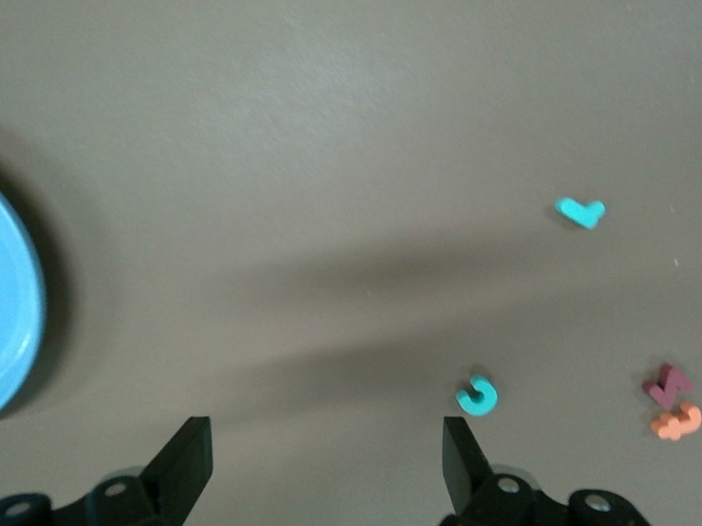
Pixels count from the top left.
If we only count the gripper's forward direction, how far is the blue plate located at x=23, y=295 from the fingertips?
8.8 centimeters
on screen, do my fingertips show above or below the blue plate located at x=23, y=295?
below
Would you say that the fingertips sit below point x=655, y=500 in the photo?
nope
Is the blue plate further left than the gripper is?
yep
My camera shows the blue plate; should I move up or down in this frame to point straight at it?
up
